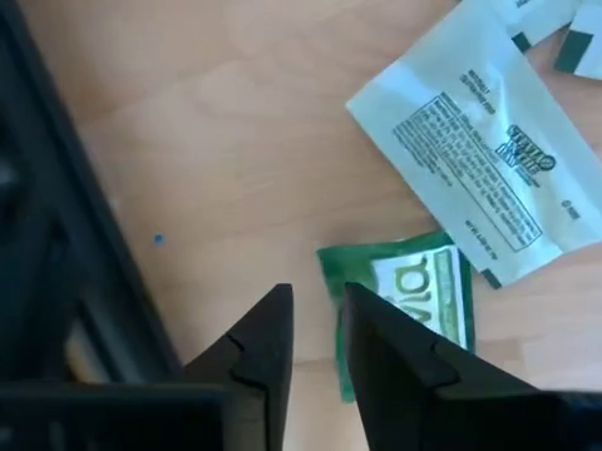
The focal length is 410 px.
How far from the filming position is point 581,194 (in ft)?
0.337

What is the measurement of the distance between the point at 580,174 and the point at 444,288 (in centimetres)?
4.2

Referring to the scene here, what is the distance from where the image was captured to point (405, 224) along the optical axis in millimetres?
113

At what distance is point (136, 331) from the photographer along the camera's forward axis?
0.128 m

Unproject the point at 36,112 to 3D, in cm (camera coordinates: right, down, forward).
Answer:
(-7.2, -3.1, 10.5)

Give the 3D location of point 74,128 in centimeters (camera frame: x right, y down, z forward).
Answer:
(-6.8, -2.9, 11.7)

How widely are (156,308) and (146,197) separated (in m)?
0.041

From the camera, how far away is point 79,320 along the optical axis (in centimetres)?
11.8

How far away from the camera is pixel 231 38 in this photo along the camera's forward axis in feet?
0.341

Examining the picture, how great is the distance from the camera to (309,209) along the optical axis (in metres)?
0.116

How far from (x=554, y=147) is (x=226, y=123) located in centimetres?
8.2

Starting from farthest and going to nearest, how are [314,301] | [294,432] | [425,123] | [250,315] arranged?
[294,432] > [314,301] > [425,123] > [250,315]

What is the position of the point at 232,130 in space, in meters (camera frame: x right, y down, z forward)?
(-0.019, -0.026, 0.112)

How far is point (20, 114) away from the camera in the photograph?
0.331 ft

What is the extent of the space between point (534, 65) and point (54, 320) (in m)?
0.136

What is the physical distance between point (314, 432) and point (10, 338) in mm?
104

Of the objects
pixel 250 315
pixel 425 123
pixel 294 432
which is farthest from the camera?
pixel 294 432

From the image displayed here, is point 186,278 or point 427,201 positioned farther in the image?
point 186,278

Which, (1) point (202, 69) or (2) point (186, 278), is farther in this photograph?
(2) point (186, 278)

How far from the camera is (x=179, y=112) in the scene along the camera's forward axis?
11.3 cm

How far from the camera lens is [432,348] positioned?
69mm

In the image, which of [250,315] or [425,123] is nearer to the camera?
[250,315]

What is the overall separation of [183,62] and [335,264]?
0.071 meters
